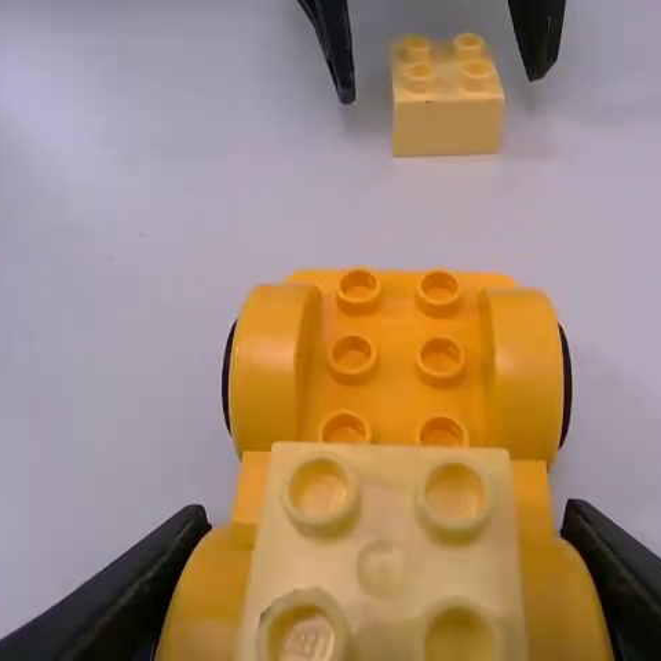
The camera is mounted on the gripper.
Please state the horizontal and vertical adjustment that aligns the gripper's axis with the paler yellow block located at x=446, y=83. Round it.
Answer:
right: 2 cm, then up: 7 cm
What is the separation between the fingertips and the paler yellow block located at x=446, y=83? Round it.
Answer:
around 13 cm
